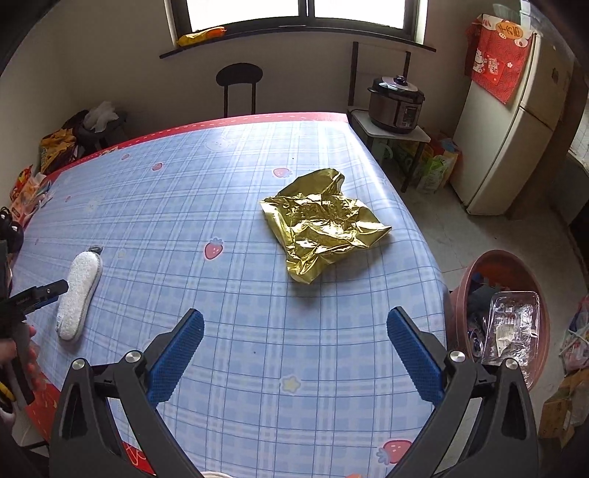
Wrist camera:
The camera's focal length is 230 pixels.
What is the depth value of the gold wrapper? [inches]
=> 10.1 inches
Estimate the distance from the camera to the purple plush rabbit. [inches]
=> No purple plush rabbit visible
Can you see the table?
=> Yep
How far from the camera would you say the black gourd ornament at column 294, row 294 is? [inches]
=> No black gourd ornament in this image
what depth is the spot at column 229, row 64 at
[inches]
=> 35.3 inches
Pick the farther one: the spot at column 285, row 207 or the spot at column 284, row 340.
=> The spot at column 285, row 207
